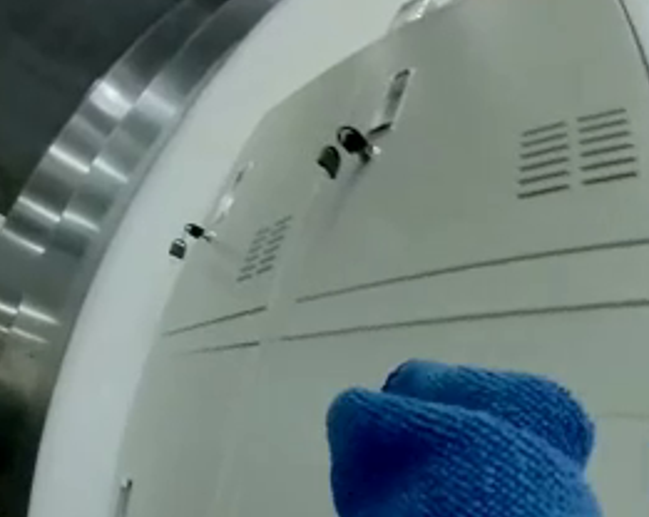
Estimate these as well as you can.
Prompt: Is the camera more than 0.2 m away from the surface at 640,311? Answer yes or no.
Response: no

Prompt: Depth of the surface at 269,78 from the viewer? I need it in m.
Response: 0.826

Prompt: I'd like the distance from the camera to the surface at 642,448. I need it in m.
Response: 0.084

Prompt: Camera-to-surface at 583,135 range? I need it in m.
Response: 0.187

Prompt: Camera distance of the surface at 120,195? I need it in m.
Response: 0.570

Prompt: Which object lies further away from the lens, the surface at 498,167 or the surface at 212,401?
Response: surface at 212,401

